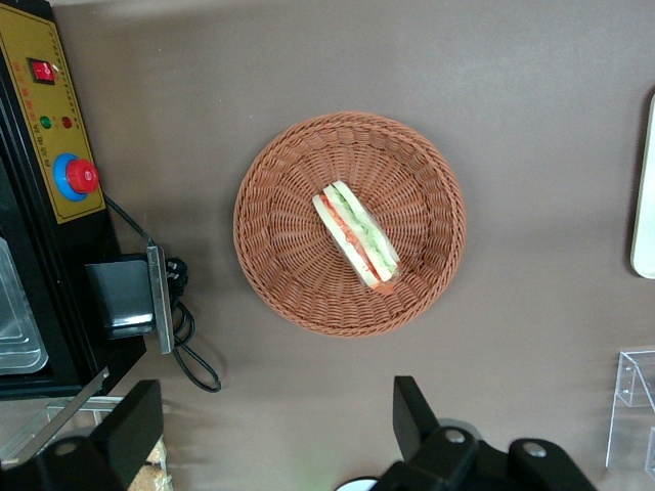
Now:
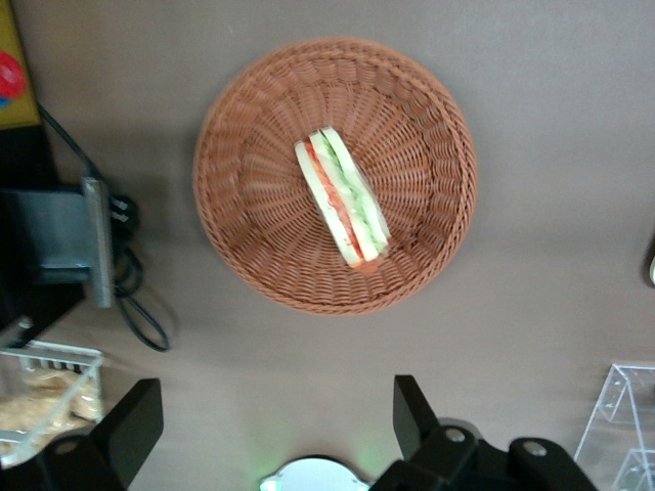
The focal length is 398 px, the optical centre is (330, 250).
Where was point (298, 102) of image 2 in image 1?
[309, 163]
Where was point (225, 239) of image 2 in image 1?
[263, 282]
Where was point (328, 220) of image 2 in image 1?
[347, 253]
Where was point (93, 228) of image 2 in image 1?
[156, 286]
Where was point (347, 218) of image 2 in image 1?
[362, 249]
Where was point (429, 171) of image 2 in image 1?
[424, 204]
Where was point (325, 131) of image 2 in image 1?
[335, 183]
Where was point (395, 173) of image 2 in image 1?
[396, 209]
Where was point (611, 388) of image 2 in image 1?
[624, 374]
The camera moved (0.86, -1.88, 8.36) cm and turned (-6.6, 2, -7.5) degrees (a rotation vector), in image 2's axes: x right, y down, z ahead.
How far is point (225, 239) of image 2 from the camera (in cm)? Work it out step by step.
In image 1: (263, 282)
Lens distortion: small
With the camera's turn undone = (263, 282) rotated by (6.6, -2, 7.5) degrees = (248, 226)
Disparity in x = 248 - 225 = 23 px
Pixels from centre = 248 - 330 = -82 px
Depth = (focal length * move right - pixels from centre * move ahead) / disparity = (398 * 0.86 - (-82) * 8.36) / 23 = (342.28 - (-685.52)) / 23 = 1027.8 / 23 = 44.7 cm
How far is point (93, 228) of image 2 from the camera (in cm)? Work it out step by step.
In image 1: (156, 286)
Lens distortion: small
With the camera's turn undone = (156, 286) rotated by (6.6, -2, 7.5) degrees = (139, 216)
Disparity in x = 139 - 93 = 46 px
Pixels from centre = 139 - 330 = -191 px
Depth = (focal length * move right - pixels from centre * move ahead) / disparity = (398 * 0.86 - (-191) * 8.36) / 46 = (342.28 - (-1596.76)) / 46 = 1939.04 / 46 = 42.2 cm
